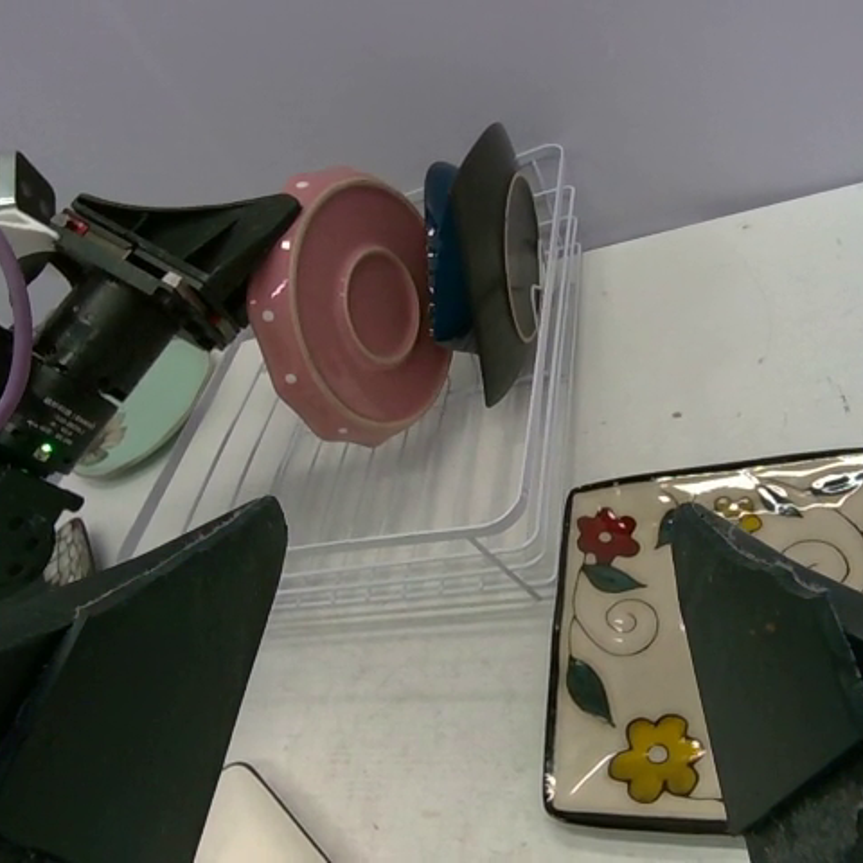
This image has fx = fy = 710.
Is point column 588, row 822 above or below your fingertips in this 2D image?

below

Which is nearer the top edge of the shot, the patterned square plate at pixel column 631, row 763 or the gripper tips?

the gripper tips

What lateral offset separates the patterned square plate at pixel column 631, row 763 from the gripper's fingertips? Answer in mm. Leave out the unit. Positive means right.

+73

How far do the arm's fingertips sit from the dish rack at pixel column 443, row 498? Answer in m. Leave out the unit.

0.411

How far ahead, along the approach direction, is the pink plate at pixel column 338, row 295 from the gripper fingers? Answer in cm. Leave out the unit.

27.3

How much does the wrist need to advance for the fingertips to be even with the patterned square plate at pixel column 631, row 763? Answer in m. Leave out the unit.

0.022

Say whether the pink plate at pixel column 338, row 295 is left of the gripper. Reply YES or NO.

YES

